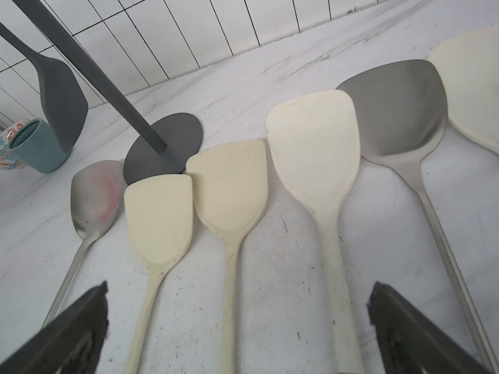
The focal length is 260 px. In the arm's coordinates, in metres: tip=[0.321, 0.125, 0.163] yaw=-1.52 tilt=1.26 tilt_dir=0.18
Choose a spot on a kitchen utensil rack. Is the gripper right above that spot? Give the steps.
Kitchen utensil rack: pixel (75, 48)
Spot straight below the gripper: (316, 363)
Offset right in the picture ~ -0.176 m
Offset up in the picture ~ 0.242 m
Picture right, in the arm's axes = (cos(yaw), sin(yaw)) = (cos(-1.52), sin(-1.52)) = (0.051, -0.999)
Picture up, in the arm's axes = (-sin(yaw), cos(yaw)) = (0.999, 0.051)
Move = offset right * picture right + offset up * picture up = -0.176 * (0.051, -0.999) + 0.242 * (0.999, 0.051) = (0.233, 0.188) m
Goal = tip + move = (0.321, 0.125) + (0.233, 0.188) = (0.554, 0.313) m
Length of the move = sqrt(0.233**2 + 0.188**2) = 0.299 m
Lined up (within 0.02 m)? 0.299 >= 0.02, so no
